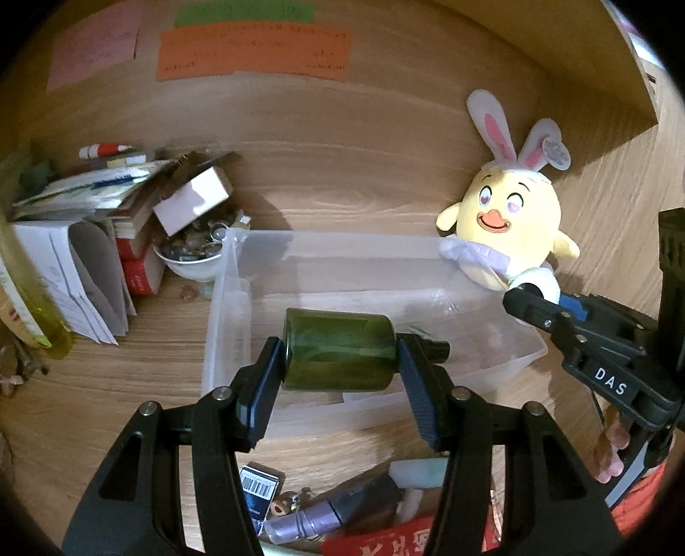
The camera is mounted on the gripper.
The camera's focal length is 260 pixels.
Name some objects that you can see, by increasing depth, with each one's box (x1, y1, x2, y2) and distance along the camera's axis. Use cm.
1. white small box: [153, 166, 233, 236], 20.8 cm
2. white bowl: [153, 245, 221, 282], 22.6 cm
3. clear plastic bin: [202, 230, 546, 437], 25.1 cm
4. yellow plush toy: [436, 90, 580, 303], 26.5 cm

